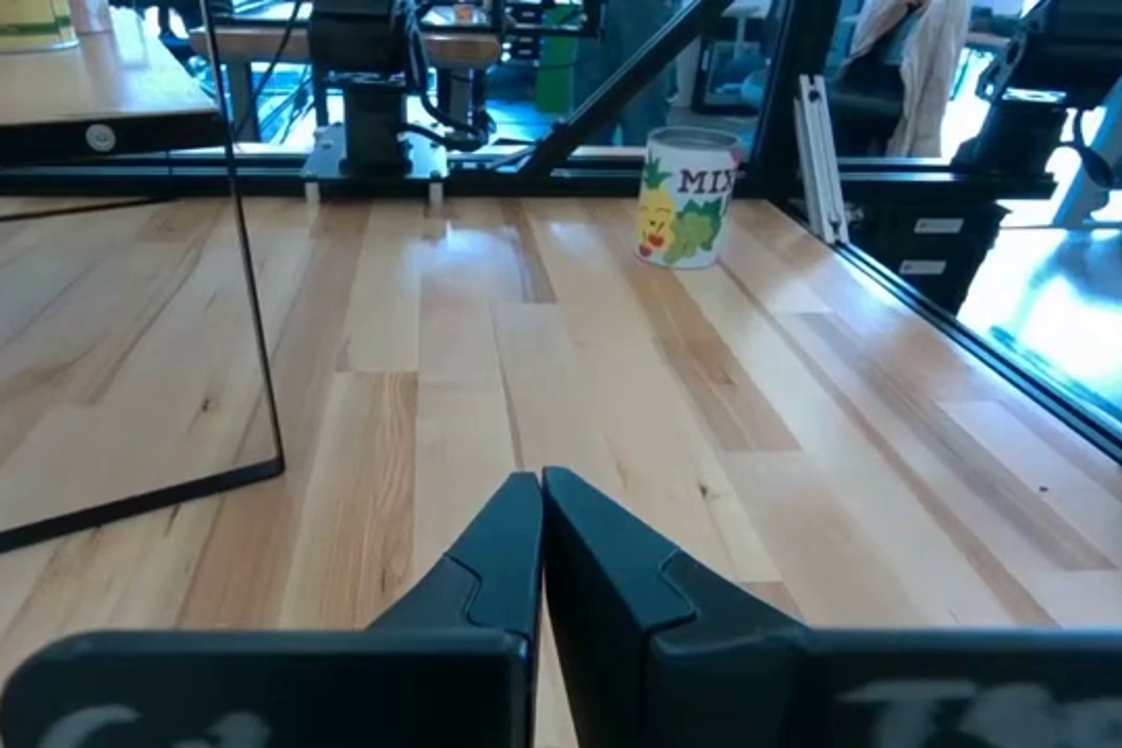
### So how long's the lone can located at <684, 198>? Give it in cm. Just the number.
9.8

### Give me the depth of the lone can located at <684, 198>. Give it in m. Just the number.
0.448

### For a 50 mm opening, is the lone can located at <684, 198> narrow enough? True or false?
false

